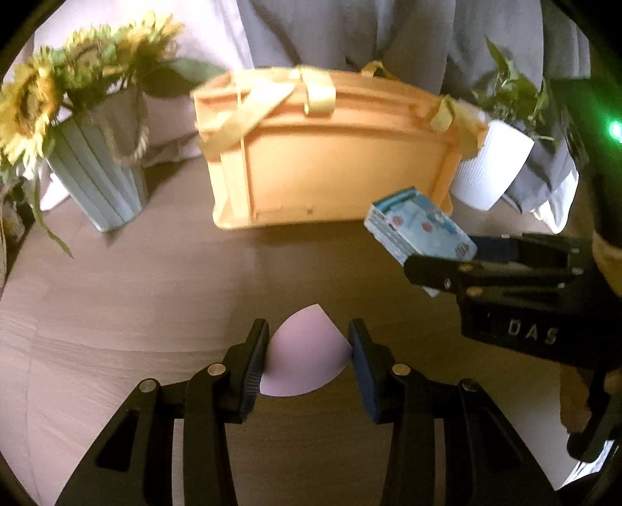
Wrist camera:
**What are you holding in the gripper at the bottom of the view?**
You are holding a smooth pink object with a pointed tip between the two black jaws.

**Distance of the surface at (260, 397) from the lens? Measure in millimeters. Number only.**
143

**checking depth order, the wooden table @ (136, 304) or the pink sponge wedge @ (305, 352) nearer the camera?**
pink sponge wedge

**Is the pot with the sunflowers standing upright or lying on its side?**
Standing upright

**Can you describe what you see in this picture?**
Two black grippers, one holding a pink object and the other a small blue printed packet, are over a wooden surface with an orange basket, a pot of sunflowers and a leafy plant in a white pot in front of grey fabric.

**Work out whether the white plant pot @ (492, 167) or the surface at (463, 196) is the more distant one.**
surface at (463, 196)

